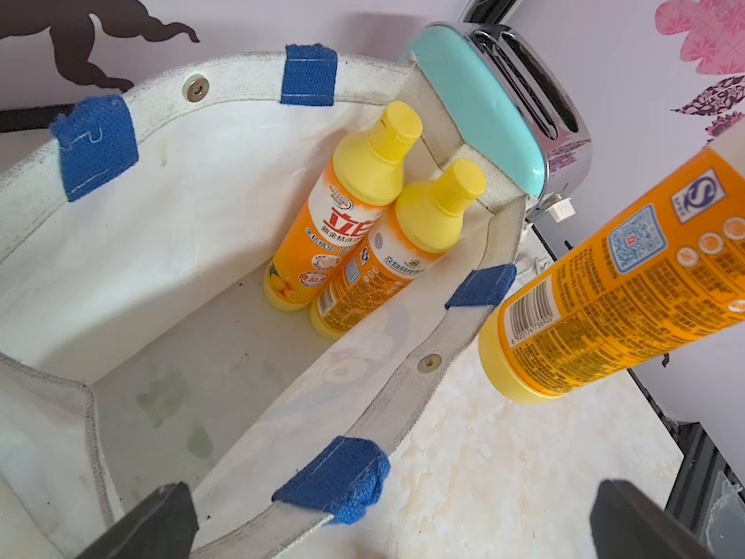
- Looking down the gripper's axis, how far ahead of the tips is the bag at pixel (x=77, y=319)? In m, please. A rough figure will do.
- About 0.16 m.
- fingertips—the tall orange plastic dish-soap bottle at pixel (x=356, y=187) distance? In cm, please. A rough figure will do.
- Estimated at 23 cm.
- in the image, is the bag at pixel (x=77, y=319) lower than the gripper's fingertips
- No.
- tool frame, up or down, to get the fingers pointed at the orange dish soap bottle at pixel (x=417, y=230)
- For pointing at the orange dish soap bottle at pixel (x=417, y=230), the required vertical shift in the end effector's frame is down.
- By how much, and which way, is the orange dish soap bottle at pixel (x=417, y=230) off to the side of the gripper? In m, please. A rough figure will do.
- 0.02 m right to line up with the orange dish soap bottle at pixel (x=417, y=230).
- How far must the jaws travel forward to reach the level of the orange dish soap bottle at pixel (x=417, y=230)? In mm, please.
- Around 221 mm to go.
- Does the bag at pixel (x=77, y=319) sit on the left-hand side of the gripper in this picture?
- yes
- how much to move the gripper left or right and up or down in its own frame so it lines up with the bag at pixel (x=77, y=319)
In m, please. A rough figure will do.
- To line the gripper up with the bag at pixel (x=77, y=319) in its own frame, it should move 0.19 m left and 0.06 m down.
